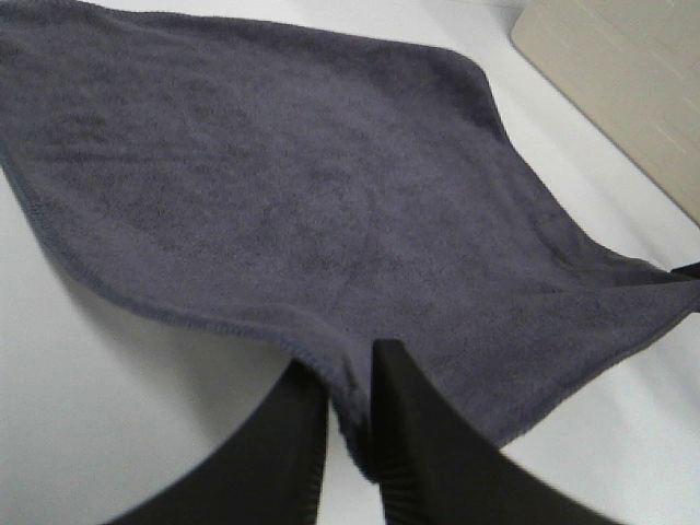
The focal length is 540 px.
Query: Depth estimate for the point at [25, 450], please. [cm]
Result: 17.4 centimeters
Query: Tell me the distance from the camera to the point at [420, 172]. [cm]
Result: 35.4 centimeters
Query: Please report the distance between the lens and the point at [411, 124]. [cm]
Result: 38.6 centimeters
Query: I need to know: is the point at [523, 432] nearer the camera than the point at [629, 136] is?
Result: Yes
